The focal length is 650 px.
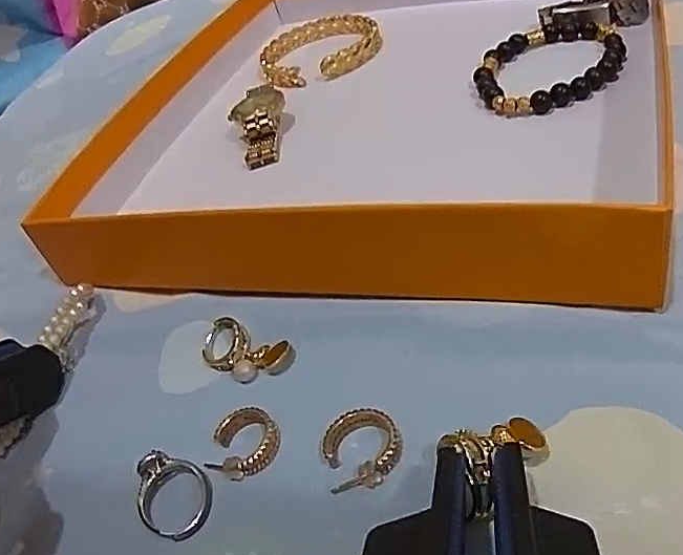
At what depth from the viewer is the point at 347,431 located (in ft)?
0.488

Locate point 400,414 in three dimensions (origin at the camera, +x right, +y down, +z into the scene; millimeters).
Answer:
(13, 32, 148)

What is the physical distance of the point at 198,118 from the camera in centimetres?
29.4

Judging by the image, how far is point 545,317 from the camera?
15.2 centimetres

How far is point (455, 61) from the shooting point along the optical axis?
25.9cm

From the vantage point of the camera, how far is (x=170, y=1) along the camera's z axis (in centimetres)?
48.4

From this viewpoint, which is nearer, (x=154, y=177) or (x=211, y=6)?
(x=154, y=177)

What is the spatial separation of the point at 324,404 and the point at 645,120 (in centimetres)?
13.9

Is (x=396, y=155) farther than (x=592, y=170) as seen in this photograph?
Yes

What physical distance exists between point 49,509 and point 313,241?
0.107m

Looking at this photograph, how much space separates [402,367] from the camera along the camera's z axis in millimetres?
157

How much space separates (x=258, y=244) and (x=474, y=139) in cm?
8.8

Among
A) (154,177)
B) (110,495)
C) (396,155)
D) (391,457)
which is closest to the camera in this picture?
(391,457)

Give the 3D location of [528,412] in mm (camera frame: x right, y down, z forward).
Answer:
(41, 30, 136)

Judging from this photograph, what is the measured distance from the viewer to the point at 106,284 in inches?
8.63

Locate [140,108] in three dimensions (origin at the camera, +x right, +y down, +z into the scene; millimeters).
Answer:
(-89, -71, 264)

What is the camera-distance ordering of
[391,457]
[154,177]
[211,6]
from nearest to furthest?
1. [391,457]
2. [154,177]
3. [211,6]

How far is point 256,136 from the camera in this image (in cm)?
25.2

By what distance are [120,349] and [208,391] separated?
0.142 ft

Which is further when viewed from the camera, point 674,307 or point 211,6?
point 211,6

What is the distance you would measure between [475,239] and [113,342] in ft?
0.404

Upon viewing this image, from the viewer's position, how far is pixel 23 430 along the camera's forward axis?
0.622ft

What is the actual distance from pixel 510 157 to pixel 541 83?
49 mm
